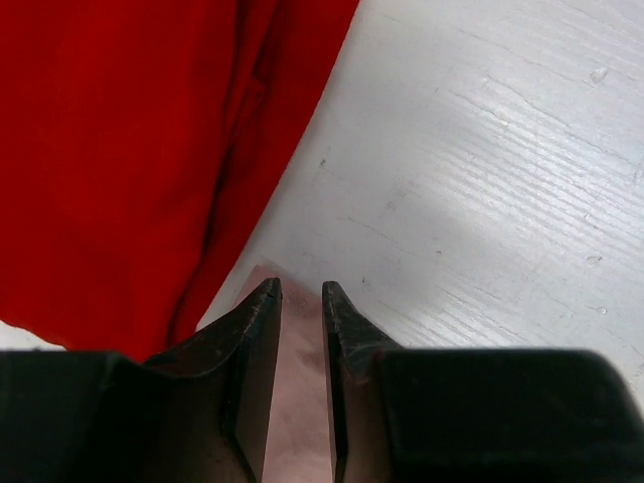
* **dist the surface at (293,426) to the red t-shirt near (121,151):** 0.143 meters.
* **dist the surface at (33,86) to the surface at (68,339):** 0.106 meters.
* **dist the surface at (258,193) to the surface at (140,252):** 0.052 meters.
* **dist the surface at (335,266) to the surface at (92,35):** 0.123 meters.
* **measured depth of the surface at (293,426):** 0.189 meters.
* **the red t-shirt near (121,151) depth:** 0.147 meters.
* **the surface at (92,35) range from camera:** 0.140 meters.
